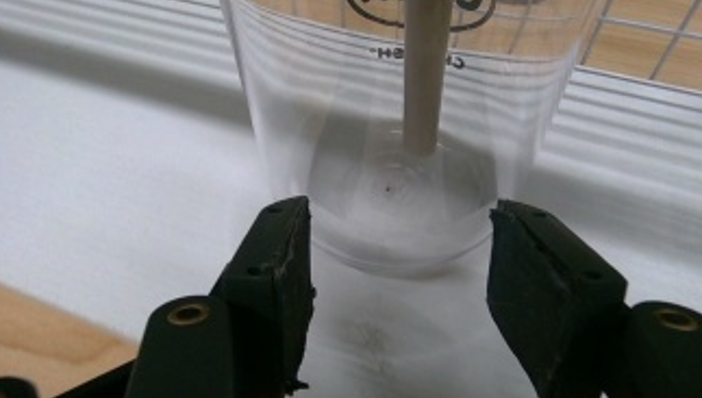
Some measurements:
The point at (79, 166) is how far from the camera?
16.0 cm.
Is the point at (544, 199) less than 33 cm from the camera? Write 1 for yes and 0 for no.
1
Am I right that the point at (235, 144) is closer to the camera than the point at (88, 81), or not? Write 1 for yes and 0 for no.
1
Does the point at (690, 253) or the point at (81, 138) sit farther from the camera?
The point at (81, 138).
How far from the camera would you say the point at (109, 85) is?
18.4 cm.
